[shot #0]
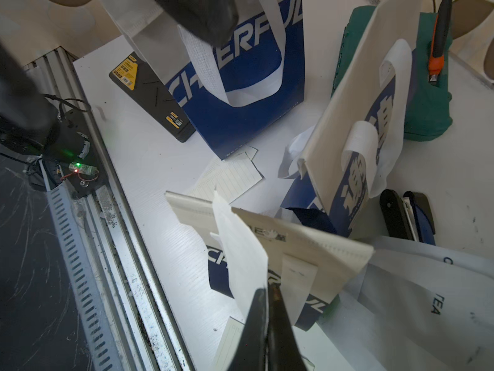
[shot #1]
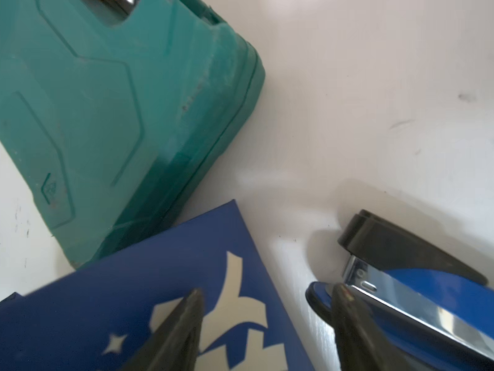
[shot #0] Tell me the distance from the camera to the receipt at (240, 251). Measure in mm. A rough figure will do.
104
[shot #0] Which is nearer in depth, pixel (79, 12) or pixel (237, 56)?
pixel (237, 56)
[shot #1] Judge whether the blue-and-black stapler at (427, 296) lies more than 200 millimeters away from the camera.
no
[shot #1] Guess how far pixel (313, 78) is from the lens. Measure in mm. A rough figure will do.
135
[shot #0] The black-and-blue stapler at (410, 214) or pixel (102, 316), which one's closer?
black-and-blue stapler at (410, 214)
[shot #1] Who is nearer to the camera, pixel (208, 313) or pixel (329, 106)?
pixel (208, 313)
